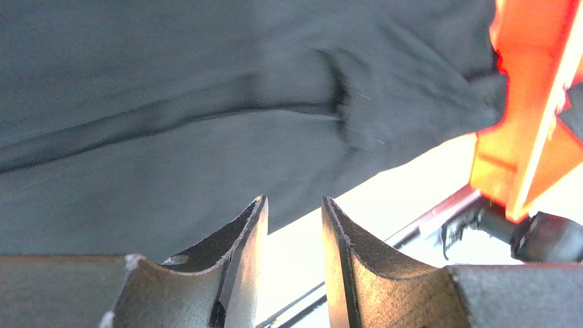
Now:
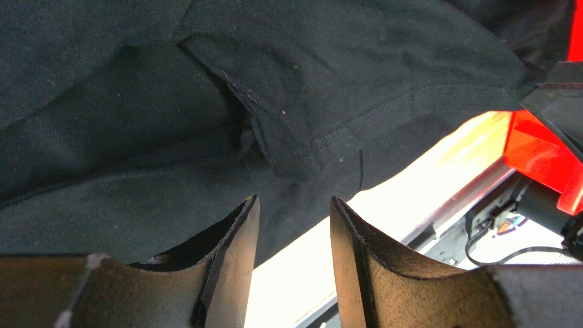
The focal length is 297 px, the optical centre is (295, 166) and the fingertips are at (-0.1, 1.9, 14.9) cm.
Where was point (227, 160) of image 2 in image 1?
[324, 117]
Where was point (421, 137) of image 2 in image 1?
[421, 143]
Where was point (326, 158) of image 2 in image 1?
[375, 137]
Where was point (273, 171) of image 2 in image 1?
[344, 137]
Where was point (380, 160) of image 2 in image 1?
[398, 151]
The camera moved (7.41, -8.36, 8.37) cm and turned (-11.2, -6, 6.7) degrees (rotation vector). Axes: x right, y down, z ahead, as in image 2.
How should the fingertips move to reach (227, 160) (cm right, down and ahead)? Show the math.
Same point in image 1: (324, 117)
Lens distortion: small
Corrected for the turn = (324, 117) rotated by (11.2, 6, -6.7) degrees = (348, 48)
Disparity in x = 348 - 227 = 121 px
Pixels from centre = 348 - 295 = 53 px
Depth = (focal length * move right - pixels from centre * move ahead) / disparity = (297 * 7.41 - 53 * 8.37) / 121 = (2200.77 - 443.61) / 121 = 1757.16 / 121 = 14.5 cm
Right of the camera = (x - centre x) * depth / focal length = (227 - 295) * 14.5 / 297 = -3.3 cm
Down from the camera = (y - centre y) * depth / focal length = (160 - 166) * 14.5 / 297 = -0.3 cm
Offset = (right, down, depth) - fingertips = (-3.3, -0.3, 14.5) - (-0.1, 1.9, 14.9) = (-3.2, -2.2, -0.4) cm
Between the fingers? maybe
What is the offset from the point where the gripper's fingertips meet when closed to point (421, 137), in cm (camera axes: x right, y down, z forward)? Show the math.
Same point in image 1: (421, 143)
Lens distortion: small
Corrected for the turn = (421, 143) rotated by (11.2, 6, -6.7) degrees = (458, 62)
Disparity in y = 62 - 137 = -75 px
Pixels from centre = 62 - 166 = -104 px
Depth = (focal length * move down - pixels from centre * move ahead) / disparity = (297 * (-8.36) - (-104) * 8.37) / (-75) = (-2482.92 - (-870.48)) / (-75) = -1612.44 / (-75) = 21.5 cm
Right of the camera = (x - centre x) * depth / focal length = (421 - 295) * 21.5 / 297 = 9.1 cm
Down from the camera = (y - centre y) * depth / focal length = (137 - 166) * 21.5 / 297 = -2.1 cm
Offset = (right, down, depth) - fingertips = (9.1, -2.1, 21.5) - (-0.1, 1.9, 14.9) = (9.2, -4.0, 6.6) cm
Between the fingers? no
